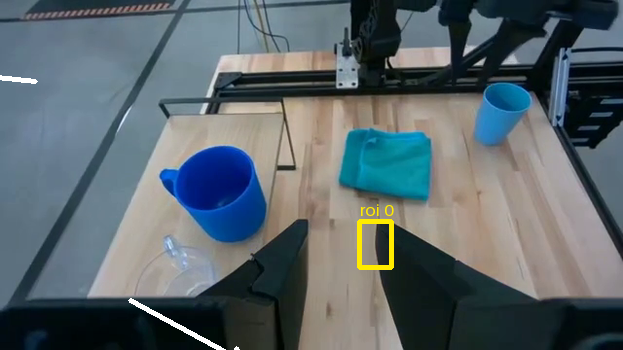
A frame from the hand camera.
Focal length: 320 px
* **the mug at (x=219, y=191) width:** 7.8 cm.
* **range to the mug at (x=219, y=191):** 39.3 cm.
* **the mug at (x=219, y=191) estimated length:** 11.6 cm.
